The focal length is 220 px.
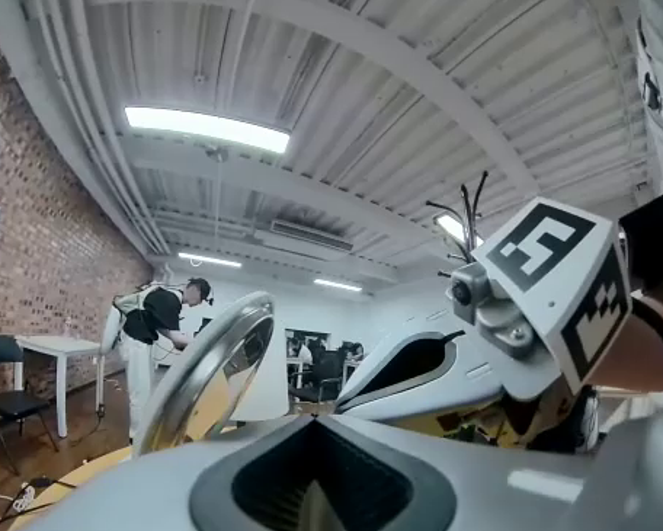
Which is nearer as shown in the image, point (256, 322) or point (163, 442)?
point (163, 442)

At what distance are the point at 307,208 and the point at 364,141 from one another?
1.419 meters

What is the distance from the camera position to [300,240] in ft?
11.573

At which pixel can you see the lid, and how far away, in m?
(205, 371), 0.075 m

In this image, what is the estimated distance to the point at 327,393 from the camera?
7.626 ft

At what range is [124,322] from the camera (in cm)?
125.7

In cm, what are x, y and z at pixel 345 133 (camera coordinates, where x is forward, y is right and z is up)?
(209.7, 15.3, 131.3)

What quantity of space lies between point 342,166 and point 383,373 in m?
2.691

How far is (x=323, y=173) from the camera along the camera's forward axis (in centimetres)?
266.1

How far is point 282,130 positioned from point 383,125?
3.482 ft

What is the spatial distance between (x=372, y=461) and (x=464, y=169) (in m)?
2.987

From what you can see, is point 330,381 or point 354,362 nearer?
point 330,381

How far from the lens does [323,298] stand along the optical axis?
503.4 centimetres

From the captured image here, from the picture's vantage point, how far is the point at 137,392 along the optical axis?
1.091 meters

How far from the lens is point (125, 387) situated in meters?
2.132

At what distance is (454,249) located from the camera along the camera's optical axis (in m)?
3.722

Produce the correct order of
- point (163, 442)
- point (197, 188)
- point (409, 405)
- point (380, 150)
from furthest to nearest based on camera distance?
point (197, 188), point (380, 150), point (409, 405), point (163, 442)

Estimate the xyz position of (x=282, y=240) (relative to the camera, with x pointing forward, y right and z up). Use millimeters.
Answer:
(3591, -791, 420)
